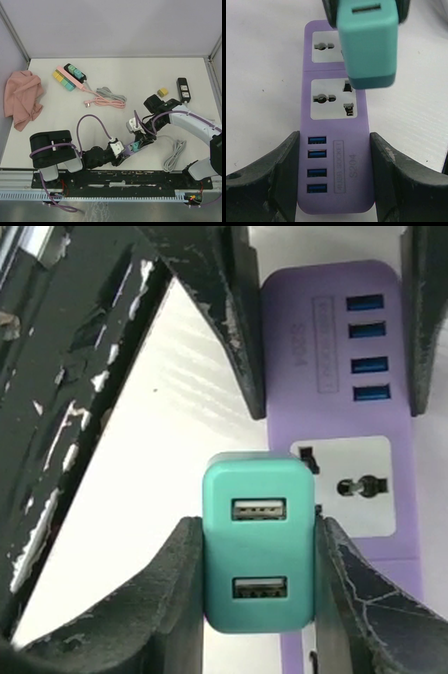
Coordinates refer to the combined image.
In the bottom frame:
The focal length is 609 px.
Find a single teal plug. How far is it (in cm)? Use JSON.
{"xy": [257, 493], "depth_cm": 13.6}
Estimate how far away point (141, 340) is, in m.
0.249
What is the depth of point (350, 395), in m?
0.205
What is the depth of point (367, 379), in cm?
20.4
